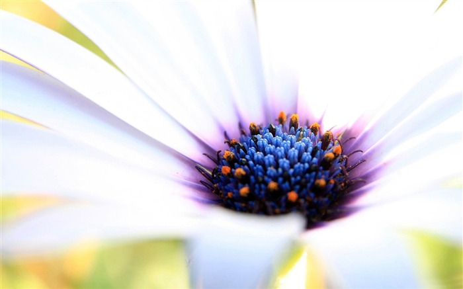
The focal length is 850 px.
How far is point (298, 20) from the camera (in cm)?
7.9
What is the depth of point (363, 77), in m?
0.076
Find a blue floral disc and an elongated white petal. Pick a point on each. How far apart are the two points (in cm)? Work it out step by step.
Blue floral disc: at (281, 171), depth ≈ 7.1 cm
Elongated white petal: at (411, 131), depth ≈ 6.8 cm
Difference in the image plane ≈ 1.1 cm
Depth difference = 7.1 − 6.8 = 0.3 cm
Total distance = √(difference in the image plane² + depth difference²) = √(1.1² + 0.3²) = 1.1 cm
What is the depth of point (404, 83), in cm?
7.3
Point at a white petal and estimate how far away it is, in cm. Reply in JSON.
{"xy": [407, 104], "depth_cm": 7.2}
